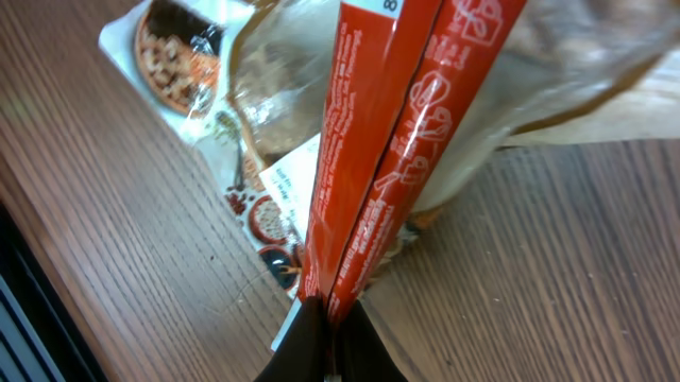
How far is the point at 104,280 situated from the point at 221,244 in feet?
0.29

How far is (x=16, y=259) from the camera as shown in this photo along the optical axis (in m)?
0.21

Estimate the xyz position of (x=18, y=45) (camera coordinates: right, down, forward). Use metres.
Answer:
(-0.168, -0.076, 0.181)

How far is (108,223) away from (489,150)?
0.656 feet

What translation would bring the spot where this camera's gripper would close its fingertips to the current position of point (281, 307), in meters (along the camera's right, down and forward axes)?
(-0.029, 0.026, 0.082)

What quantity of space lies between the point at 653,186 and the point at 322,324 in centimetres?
13.2

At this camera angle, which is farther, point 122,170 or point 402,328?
point 122,170

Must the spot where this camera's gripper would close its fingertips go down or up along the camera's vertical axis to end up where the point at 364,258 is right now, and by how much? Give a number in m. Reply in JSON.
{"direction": "up", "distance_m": 0.020}

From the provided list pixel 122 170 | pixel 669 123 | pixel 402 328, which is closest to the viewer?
pixel 669 123

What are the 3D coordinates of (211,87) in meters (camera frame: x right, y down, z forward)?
(-0.049, -0.040, 0.134)

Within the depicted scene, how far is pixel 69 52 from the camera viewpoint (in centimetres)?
17.4

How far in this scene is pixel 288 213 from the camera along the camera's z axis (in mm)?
138

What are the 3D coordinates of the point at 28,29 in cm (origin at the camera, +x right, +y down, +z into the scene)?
(-15.9, -8.3, 17.7)

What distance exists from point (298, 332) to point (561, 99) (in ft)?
0.37

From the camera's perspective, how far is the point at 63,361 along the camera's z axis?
0.21m

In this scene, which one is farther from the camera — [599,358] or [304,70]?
[599,358]

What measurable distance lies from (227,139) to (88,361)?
0.627 feet

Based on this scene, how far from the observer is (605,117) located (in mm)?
111

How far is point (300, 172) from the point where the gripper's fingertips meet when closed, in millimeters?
55

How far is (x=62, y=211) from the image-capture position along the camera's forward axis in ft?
0.66

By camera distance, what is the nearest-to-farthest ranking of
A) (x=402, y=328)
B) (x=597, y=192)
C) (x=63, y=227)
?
(x=597, y=192), (x=402, y=328), (x=63, y=227)

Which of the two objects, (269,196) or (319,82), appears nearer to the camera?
(319,82)

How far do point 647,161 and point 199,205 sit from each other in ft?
0.63

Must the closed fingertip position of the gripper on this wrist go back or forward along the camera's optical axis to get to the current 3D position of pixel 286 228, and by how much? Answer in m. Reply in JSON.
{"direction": "forward", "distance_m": 0.048}

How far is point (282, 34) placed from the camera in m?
0.12

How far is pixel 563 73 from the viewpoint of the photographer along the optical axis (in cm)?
11.8

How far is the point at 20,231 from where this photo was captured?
214 millimetres
